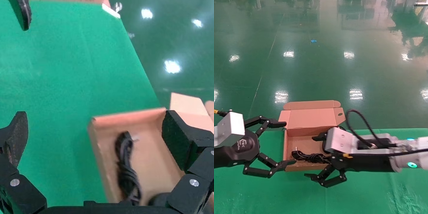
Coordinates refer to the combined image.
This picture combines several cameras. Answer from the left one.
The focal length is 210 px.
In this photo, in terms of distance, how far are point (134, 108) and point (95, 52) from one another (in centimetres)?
20.5

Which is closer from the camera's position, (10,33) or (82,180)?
(82,180)

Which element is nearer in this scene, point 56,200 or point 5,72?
point 56,200

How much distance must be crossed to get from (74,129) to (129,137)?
11.8 cm

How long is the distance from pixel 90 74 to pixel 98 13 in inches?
11.39

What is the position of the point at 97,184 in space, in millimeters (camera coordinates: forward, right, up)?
(405, -18, -148)

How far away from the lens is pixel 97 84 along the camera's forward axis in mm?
548

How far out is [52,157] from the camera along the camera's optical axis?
15.96 inches

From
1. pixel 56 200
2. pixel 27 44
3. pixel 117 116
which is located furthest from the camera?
pixel 27 44

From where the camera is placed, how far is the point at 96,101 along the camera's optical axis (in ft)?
1.692

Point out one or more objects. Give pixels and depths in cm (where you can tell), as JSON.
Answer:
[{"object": "cord", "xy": [125, 160]}, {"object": "box", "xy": [103, 133], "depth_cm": 46.7}]

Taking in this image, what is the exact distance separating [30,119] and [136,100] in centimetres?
26.8

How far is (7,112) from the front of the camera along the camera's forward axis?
0.430 m

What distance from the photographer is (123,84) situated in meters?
0.574

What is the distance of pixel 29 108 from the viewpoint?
45.1 centimetres

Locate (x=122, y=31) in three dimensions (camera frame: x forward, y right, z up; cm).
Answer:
(70.7, 4.9, 24.8)

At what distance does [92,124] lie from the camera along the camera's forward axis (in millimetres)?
433

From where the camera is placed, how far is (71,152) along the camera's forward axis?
1.387ft
